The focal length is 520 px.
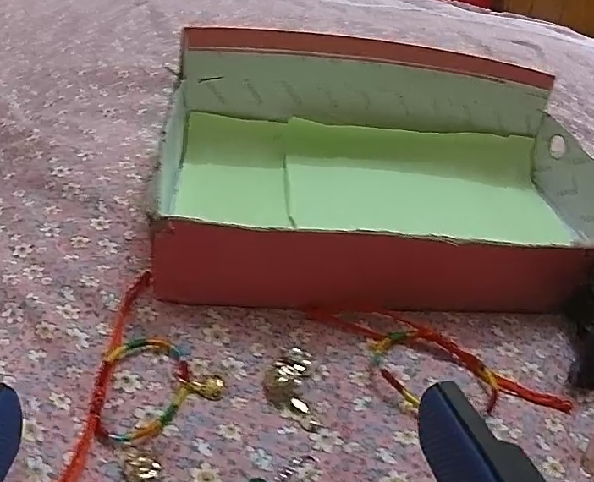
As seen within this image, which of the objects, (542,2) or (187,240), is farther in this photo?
(542,2)

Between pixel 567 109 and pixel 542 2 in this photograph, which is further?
pixel 542 2

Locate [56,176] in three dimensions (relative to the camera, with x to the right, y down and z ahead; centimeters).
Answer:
(-14.7, -4.1, 29.3)

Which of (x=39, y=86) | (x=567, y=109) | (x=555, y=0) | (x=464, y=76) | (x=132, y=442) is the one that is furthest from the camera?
(x=555, y=0)

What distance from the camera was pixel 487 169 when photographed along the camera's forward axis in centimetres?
37.3

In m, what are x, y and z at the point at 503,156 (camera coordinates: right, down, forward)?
(0.161, -0.064, 0.377)

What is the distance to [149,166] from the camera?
0.33 meters

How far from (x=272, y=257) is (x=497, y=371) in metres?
0.12

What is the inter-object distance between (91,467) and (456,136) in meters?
0.32

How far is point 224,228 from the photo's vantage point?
216 mm

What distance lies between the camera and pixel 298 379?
21.4 cm

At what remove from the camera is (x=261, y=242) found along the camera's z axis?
0.723 feet

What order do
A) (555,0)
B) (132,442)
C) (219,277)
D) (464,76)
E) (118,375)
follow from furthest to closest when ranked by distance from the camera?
(555,0), (464,76), (219,277), (118,375), (132,442)

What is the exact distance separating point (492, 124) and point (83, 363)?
322mm

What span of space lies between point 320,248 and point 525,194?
21.9cm

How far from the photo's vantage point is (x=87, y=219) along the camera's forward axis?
0.27 m

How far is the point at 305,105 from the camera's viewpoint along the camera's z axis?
14.07 inches

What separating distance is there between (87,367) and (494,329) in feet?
0.63

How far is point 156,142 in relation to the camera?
37.0cm

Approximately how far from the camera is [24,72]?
451mm

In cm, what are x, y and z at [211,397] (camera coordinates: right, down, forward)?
(-3.3, 6.3, 20.0)

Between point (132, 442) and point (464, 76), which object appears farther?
point (464, 76)

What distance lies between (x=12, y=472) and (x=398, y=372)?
161 mm
